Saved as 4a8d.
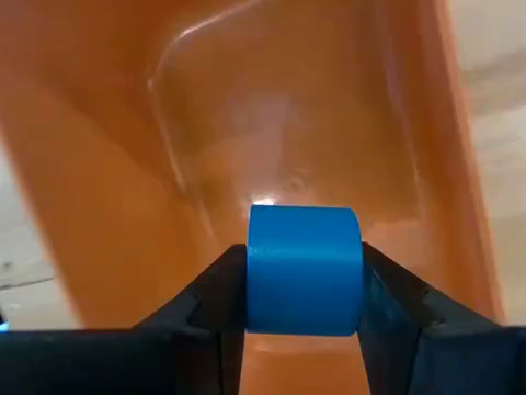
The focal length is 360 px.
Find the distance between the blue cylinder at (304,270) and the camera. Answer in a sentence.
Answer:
The z-distance from the camera to the blue cylinder at (304,270) is 87 millimetres.
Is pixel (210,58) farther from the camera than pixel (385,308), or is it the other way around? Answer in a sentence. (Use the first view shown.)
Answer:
Of pixel (210,58) and pixel (385,308), the one with the larger depth is pixel (210,58).
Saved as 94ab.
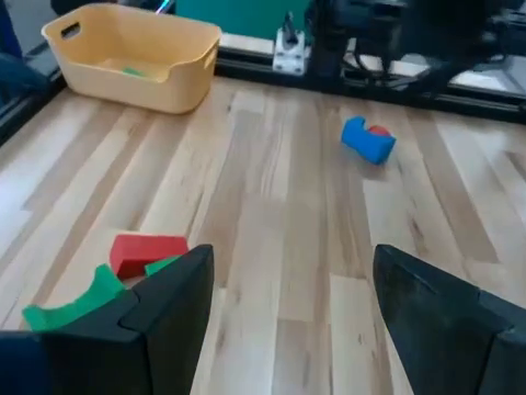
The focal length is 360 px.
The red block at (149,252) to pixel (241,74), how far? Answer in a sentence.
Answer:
The 3D distance between the red block at (149,252) and pixel (241,74) comes to 367 millimetres.
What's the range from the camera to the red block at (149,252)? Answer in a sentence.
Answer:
The red block at (149,252) appears at a camera distance of 292 millimetres.
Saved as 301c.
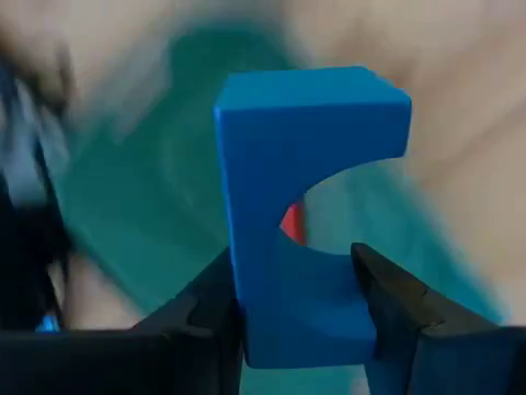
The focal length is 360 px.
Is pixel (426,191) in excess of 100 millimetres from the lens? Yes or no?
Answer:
Yes.
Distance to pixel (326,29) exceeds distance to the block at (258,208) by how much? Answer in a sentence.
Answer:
Pixel (326,29) sits deeper in the scene than the block at (258,208), by 135 millimetres.
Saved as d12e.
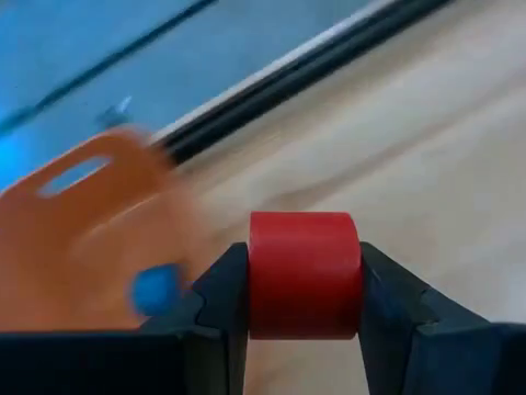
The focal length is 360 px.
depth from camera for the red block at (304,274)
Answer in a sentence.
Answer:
Seen from the camera, the red block at (304,274) lies at a depth of 92 millimetres.
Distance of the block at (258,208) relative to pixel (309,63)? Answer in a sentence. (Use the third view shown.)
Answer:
In the real scene, pixel (309,63) and the block at (258,208) are separated by 166 millimetres, point to point.
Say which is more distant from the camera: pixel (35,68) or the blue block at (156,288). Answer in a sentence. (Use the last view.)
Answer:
Out of pixel (35,68) and the blue block at (156,288), the one further from the camera is pixel (35,68).
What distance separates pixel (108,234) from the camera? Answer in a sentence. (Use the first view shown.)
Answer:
The distance between the lens and pixel (108,234) is 145 millimetres.
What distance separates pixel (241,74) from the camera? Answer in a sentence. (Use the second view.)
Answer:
The z-distance from the camera to pixel (241,74) is 563 millimetres.
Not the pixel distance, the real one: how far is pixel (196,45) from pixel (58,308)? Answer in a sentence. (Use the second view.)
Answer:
A string stretched from pixel (196,45) to pixel (58,308) would measure 400 millimetres.
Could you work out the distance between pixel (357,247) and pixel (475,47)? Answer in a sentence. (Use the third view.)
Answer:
The Euclidean distance from pixel (357,247) to pixel (475,47) measures 152 millimetres.
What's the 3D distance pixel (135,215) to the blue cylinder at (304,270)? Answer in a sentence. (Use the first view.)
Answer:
distance from pixel (135,215) to the blue cylinder at (304,270) is roughly 98 millimetres
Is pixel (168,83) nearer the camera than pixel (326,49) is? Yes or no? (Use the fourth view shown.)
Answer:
No.
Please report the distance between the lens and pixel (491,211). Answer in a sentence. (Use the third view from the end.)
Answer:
From the lens, pixel (491,211) is about 406 millimetres away.
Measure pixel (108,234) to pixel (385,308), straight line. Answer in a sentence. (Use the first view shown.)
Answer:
The vector from pixel (108,234) to pixel (385,308) has a length of 114 millimetres.
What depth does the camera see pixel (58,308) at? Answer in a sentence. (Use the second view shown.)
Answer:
By my estimate, pixel (58,308) is 255 millimetres from the camera.
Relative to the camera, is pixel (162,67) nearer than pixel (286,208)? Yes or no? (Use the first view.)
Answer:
No.
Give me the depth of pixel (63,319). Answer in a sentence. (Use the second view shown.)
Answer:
The depth of pixel (63,319) is 247 millimetres.
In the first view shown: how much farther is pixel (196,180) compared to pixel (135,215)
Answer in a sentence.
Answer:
Subtracting the depth of pixel (135,215) from that of pixel (196,180) gives 25 millimetres.
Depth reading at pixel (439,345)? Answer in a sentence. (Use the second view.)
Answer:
Relative to the camera, pixel (439,345) sits at a depth of 74 millimetres.
